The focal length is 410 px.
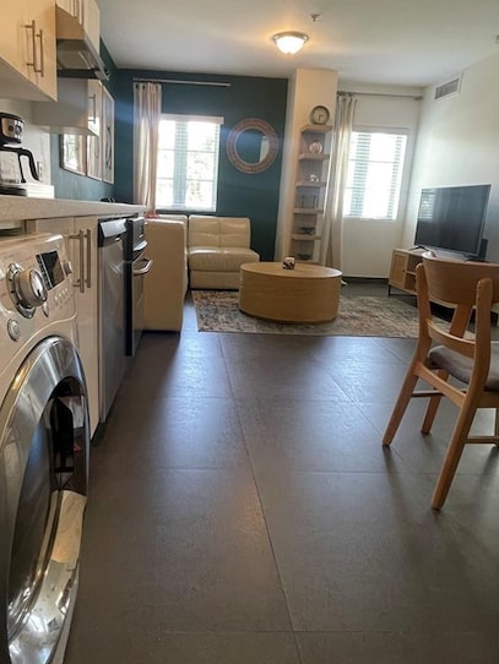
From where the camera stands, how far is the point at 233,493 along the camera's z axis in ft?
4.98

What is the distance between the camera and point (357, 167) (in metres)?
5.68

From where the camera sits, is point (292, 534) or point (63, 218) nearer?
point (63, 218)

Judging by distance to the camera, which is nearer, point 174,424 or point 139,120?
point 174,424

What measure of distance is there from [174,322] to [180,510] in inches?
70.7

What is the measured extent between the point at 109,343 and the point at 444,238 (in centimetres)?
431

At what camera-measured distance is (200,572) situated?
1198 mm

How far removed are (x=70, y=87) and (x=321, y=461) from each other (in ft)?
7.83

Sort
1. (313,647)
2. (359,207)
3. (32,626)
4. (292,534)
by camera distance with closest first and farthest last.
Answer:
1. (32,626)
2. (313,647)
3. (292,534)
4. (359,207)

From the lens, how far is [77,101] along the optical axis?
222 centimetres

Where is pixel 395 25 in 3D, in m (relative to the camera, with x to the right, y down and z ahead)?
(1.26, -2.71, 3.51)

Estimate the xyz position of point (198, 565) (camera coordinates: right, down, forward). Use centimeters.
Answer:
(-16, 64, 122)

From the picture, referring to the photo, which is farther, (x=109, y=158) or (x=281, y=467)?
(x=109, y=158)

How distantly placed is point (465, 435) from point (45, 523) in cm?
131

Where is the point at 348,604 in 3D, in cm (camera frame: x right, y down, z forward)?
(24, 69, 118)

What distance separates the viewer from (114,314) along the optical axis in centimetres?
173

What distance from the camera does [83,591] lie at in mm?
1101

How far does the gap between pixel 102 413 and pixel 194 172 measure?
4.52m

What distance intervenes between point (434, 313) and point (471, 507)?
3.46m

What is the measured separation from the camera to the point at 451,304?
5.06 ft

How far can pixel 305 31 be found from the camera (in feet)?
11.9

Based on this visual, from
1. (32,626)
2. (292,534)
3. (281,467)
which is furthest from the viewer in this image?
(281,467)

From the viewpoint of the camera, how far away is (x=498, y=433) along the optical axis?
6.26ft
